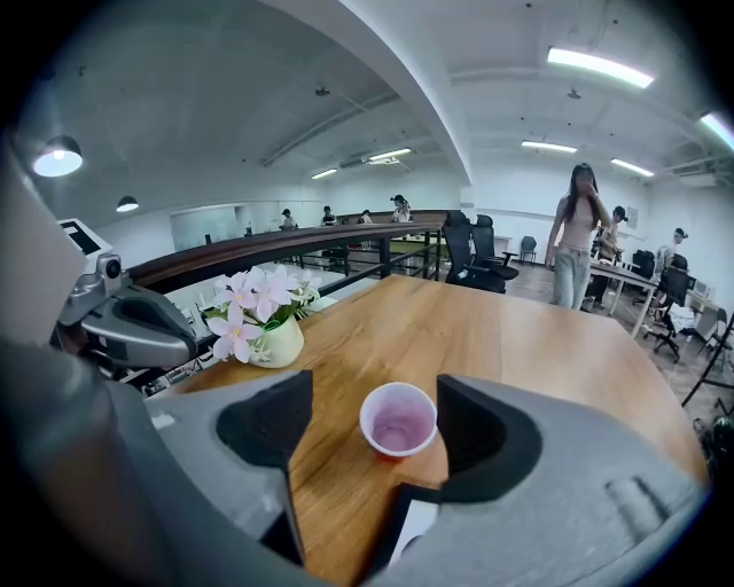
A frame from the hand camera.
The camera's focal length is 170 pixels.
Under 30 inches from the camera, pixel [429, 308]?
yep
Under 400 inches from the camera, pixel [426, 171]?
yep
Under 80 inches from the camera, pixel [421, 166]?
nope
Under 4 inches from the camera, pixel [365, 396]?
nope
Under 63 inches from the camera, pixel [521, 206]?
nope
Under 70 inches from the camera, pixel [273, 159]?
nope
